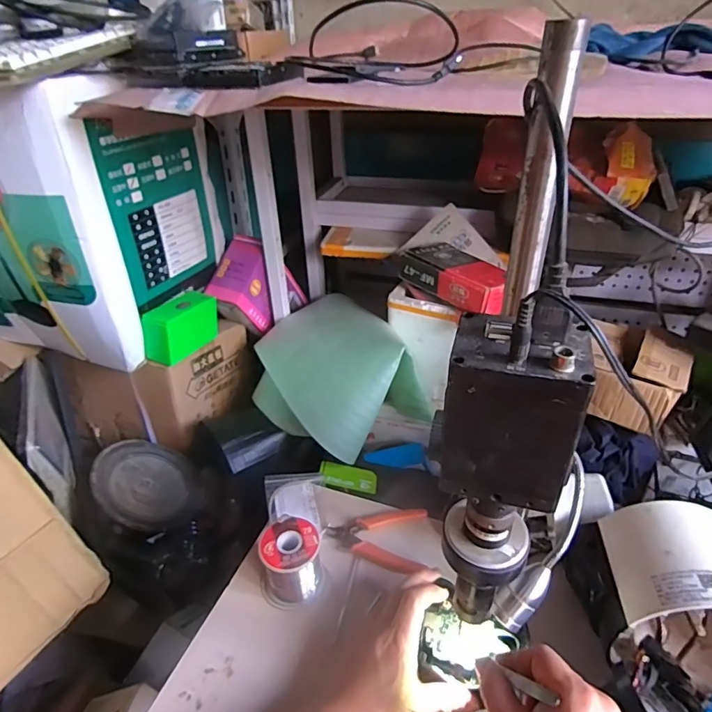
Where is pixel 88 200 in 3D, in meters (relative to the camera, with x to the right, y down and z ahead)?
(-0.424, -0.245, 0.765)

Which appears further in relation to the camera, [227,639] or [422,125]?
[422,125]

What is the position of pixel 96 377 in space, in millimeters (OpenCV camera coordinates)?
(-589, 50, 1097)

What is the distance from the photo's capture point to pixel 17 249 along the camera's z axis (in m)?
0.795

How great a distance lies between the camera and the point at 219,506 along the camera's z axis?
103.0 centimetres

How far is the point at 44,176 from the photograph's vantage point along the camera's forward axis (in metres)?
0.725

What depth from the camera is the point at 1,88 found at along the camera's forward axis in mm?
662

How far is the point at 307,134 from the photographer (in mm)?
1092

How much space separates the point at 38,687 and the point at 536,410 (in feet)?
3.046

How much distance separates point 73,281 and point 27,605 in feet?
1.627

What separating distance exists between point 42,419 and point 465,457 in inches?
35.47

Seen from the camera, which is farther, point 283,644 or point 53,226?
point 53,226

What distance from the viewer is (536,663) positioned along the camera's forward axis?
0.345 metres

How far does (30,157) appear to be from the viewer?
71.4cm

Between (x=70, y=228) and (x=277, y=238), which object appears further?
(x=277, y=238)

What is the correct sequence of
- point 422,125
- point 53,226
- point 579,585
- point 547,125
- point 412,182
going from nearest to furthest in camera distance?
1. point 547,125
2. point 579,585
3. point 53,226
4. point 412,182
5. point 422,125

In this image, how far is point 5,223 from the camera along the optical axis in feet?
2.525

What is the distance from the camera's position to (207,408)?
107.0cm

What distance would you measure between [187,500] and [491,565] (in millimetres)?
784

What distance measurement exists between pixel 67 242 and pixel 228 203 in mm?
412

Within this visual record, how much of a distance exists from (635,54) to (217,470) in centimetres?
105.3

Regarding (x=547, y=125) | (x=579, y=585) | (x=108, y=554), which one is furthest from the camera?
(x=108, y=554)

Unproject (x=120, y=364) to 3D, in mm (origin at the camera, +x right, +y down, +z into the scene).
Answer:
(-455, 17, 936)
